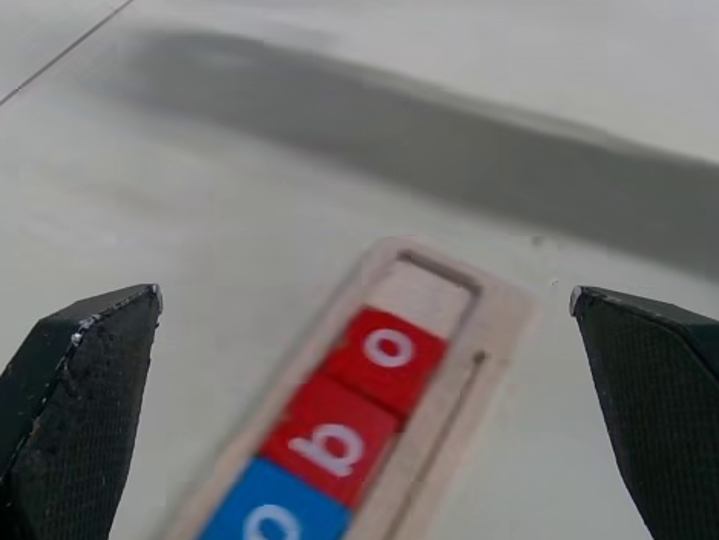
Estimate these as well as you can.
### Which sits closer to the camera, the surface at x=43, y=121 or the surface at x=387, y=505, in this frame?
Of the surface at x=43, y=121 and the surface at x=387, y=505, the shallower in depth is the surface at x=387, y=505.

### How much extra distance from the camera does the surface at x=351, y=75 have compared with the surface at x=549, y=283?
The distance from the camera to the surface at x=351, y=75 exceeds that to the surface at x=549, y=283 by 2.3 inches.

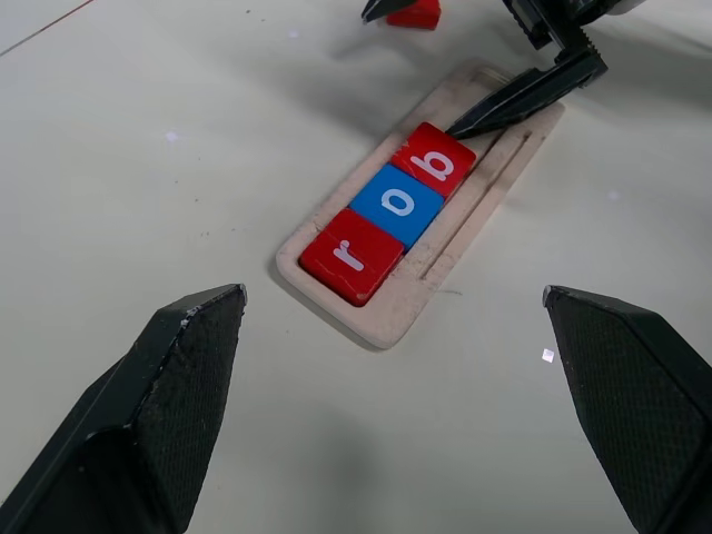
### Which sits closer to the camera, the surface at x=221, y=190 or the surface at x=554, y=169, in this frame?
Of the surface at x=221, y=190 and the surface at x=554, y=169, the shallower in depth is the surface at x=221, y=190.

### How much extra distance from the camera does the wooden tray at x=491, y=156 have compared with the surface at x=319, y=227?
The distance from the camera to the wooden tray at x=491, y=156 exceeds that to the surface at x=319, y=227 by 1.2 inches.

